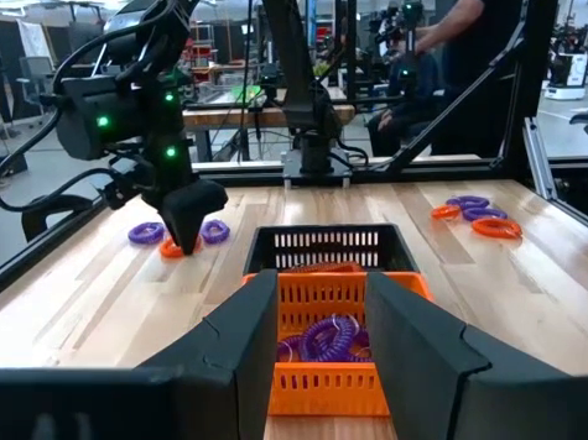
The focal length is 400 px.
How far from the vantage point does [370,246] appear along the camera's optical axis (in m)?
0.455

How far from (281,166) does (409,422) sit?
769 mm

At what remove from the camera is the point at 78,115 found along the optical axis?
0.375 m

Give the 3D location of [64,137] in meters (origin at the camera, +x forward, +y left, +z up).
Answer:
(0.396, 0.228, 0.082)

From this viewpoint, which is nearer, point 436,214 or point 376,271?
point 376,271

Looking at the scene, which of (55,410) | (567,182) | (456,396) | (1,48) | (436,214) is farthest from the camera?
(1,48)

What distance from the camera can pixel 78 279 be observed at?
47.5 centimetres

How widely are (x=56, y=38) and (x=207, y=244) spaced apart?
469.7cm

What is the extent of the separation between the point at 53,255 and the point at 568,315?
616 mm

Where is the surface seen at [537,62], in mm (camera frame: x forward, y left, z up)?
(695, -425, 275)

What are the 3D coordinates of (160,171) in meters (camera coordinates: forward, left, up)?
(0.452, 0.151, 0.055)

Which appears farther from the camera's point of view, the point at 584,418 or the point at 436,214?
the point at 436,214

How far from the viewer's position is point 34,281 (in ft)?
1.570

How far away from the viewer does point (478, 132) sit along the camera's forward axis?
945 mm

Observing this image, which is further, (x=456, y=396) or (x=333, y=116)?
(x=333, y=116)

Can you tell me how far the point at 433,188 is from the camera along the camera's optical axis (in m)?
0.739

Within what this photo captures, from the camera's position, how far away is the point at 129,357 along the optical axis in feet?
1.113

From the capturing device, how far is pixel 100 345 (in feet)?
1.166

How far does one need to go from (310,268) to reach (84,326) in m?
0.229

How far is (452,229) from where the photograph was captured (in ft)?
1.868

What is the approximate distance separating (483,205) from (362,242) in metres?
0.278

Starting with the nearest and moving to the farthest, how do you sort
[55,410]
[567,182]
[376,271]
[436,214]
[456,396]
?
[55,410] < [456,396] < [376,271] < [436,214] < [567,182]

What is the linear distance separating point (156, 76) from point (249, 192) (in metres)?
0.369
